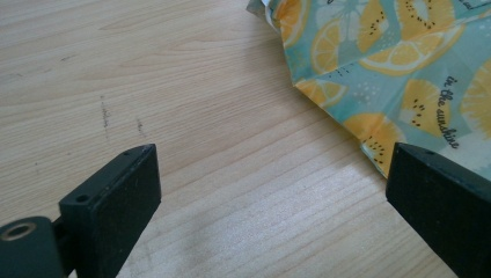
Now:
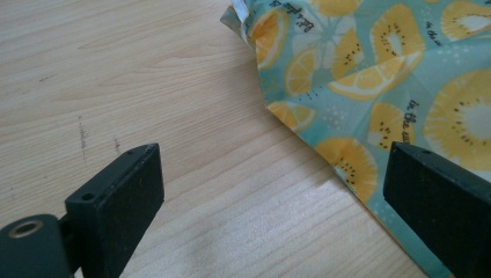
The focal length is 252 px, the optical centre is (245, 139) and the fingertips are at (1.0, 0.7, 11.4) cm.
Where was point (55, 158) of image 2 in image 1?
[78, 135]
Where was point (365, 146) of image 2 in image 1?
[396, 124]
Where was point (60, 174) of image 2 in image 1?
[84, 151]
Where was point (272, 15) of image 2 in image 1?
out of view
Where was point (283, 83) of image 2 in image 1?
[309, 59]
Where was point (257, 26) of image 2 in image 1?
[281, 5]
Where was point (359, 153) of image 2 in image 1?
[389, 131]
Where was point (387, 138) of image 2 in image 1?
[420, 116]
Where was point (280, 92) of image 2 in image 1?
[307, 68]
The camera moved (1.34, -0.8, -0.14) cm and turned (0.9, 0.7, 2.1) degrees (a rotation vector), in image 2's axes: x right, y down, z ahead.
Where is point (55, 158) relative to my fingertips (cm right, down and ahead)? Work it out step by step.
Match in image 1: (78, 135)
Lens distortion: small
With the camera's turn undone = (78, 135) rotated by (-0.9, -0.7, -2.1) degrees = (74, 145)
Shift in x = 74 - 55 = 19 px
Pixels from centre = 74 - 245 = -171 px
Depth = (focal length · move right - pixels from centre · move ahead) / shift = (252 · 1.34 - (-171) · (-0.14)) / 19 = (337.68 - 23.94) / 19 = 313.74 / 19 = 16.5 cm
Right of the camera ≈ -12.6 cm
Down from the camera ≈ 1.3 cm
Offset = (right, down, depth) - fingertips = (-12.6, 1.3, 16.5) - (1.0, 0.7, 11.4) = (-13.6, 0.6, 5.1) cm
Between the fingers? no
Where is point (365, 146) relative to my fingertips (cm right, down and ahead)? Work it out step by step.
Match in image 1: (396, 124)
Lens distortion: small
With the camera's turn undone = (396, 124) rotated by (-0.9, -0.7, -2.1) degrees = (391, 123)
Shift in x = 391 - 365 = 26 px
Pixels from centre = 391 - 245 = 146 px
Depth = (focal length · move right - pixels from centre · move ahead) / shift = (252 · 1.34 - 146 · (-0.14)) / 26 = (337.68 - (-20.44)) / 26 = 358.12 / 26 = 13.8 cm
Right of the camera = (x - centre x) · depth / focal length = (365 - 245) · 13.8 / 252 = 6.6 cm
Down from the camera = (y - centre y) · depth / focal length = (146 - 139) · 13.8 / 252 = 0.4 cm
Offset = (right, down, depth) - fingertips = (6.6, 0.4, 13.8) - (1.0, 0.7, 11.4) = (5.6, -0.3, 2.4) cm
Between the fingers? no
